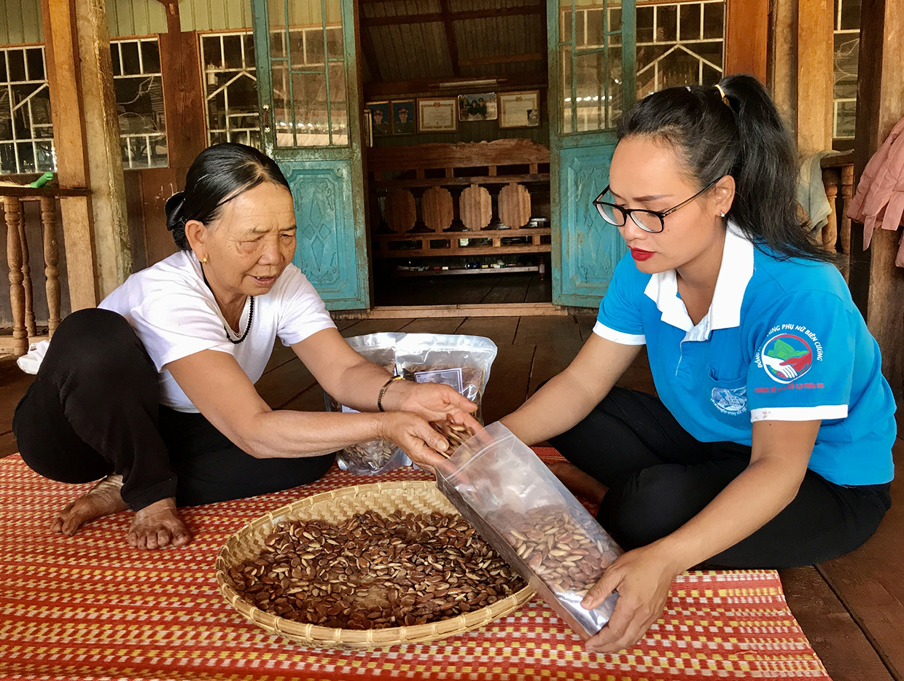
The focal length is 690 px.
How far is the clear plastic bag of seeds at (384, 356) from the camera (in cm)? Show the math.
Edge pixels: (365, 335), (371, 474)
Physical size: about 38.1 cm
Size in pixels = sqrt((371 - 365)^2 + (474 - 335)^2) = 139 px
Distance from the camera = focal length * physical size / size in pixels = 690 * 38.1 / 139 = 189.1 cm
